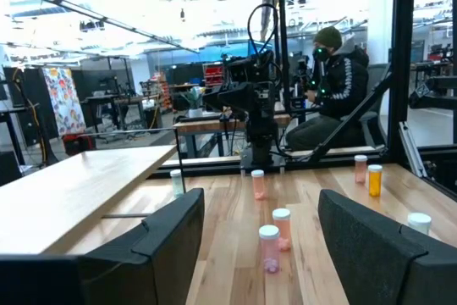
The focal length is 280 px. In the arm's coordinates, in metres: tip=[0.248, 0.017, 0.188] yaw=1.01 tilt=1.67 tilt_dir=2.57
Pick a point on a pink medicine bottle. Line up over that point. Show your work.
Pink medicine bottle: at (269, 232)
Going straight down, the gripper lands: below the picture
Error right in the picture ≈ 0.011 m
Error up in the picture ≈ 0.222 m
Picture right, in the arm's axes = (cos(yaw), sin(yaw)) = (cos(1.01), sin(1.01)) = (0.532, 0.847)
Picture up, in the arm's axes = (-sin(yaw), cos(yaw)) = (-0.847, 0.532)
Move = error right × picture right + error up × picture up = 0.011 × (0.532, 0.847) + 0.222 × (-0.847, 0.532) = (-0.182, 0.127) m
New position = tip + move = (0.248, 0.017) + (-0.182, 0.127) = (0.066, 0.144) m
Distance to move = √((-0.182)² + 0.127²) = 0.222 m
Already lined up (within 0.02 m)? 0.222 ≥ 0.02, so no
